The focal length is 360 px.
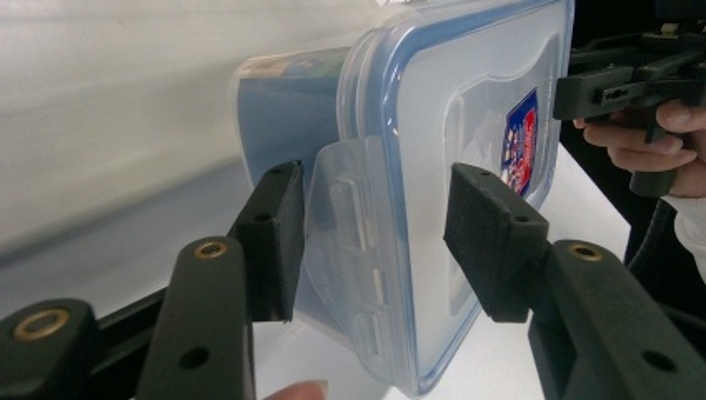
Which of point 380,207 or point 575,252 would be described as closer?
point 575,252

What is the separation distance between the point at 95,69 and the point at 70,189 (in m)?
0.070

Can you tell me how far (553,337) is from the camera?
7.1 cm

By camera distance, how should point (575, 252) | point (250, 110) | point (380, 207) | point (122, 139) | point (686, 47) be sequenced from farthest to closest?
point (686, 47)
point (122, 139)
point (250, 110)
point (380, 207)
point (575, 252)

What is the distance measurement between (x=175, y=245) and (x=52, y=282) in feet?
0.156

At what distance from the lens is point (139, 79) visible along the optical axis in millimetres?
193

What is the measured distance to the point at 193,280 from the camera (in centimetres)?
6.3

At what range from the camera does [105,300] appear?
0.148 m

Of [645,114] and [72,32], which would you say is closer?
[72,32]

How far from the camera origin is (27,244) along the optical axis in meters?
0.141

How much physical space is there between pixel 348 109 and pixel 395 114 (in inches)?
0.48

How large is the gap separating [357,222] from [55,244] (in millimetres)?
131

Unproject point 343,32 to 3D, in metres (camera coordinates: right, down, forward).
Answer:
(-0.007, -0.147, 0.316)

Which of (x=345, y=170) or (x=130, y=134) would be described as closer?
(x=345, y=170)

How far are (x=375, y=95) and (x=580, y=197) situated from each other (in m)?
0.503

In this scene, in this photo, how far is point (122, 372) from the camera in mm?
62

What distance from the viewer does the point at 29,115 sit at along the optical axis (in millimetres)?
156

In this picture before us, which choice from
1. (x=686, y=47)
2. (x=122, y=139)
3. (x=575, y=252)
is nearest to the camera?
(x=575, y=252)

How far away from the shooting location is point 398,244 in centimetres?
10.1

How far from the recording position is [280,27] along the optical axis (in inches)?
10.78

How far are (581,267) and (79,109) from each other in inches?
8.16

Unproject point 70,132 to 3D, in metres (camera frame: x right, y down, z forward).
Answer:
(-0.127, -0.030, 0.162)

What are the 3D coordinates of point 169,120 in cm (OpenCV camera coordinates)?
(-9.7, -4.2, 19.1)
